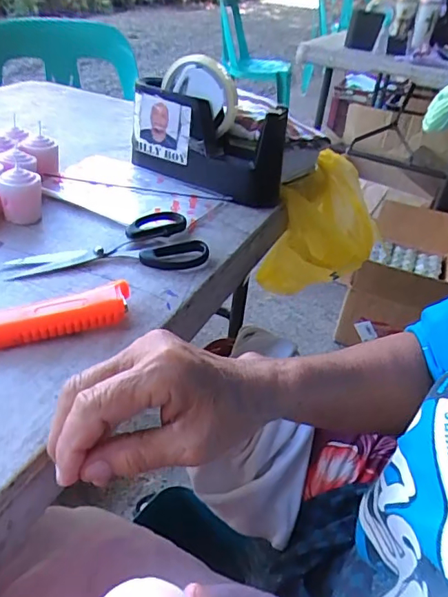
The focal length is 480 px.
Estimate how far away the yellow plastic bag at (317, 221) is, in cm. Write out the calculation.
Opposite edges: (322, 150), (321, 282)
Actual size ≈ 18.5 cm
Apparent size = √((322 - 321)² + (282 - 150)²) = 132 px
Depth = focal length × actual size / apparent size = 480 × 18.5 / 132 = 67.3 cm
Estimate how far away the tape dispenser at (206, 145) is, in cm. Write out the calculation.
Opposite edges: (132, 133), (286, 132)
Actual size ≈ 17.4 cm
Apparent size = √((286 - 132)² + (133 - 132)²) = 154 px
Depth = focal length × actual size / apparent size = 480 × 17.4 / 154 = 54.2 cm
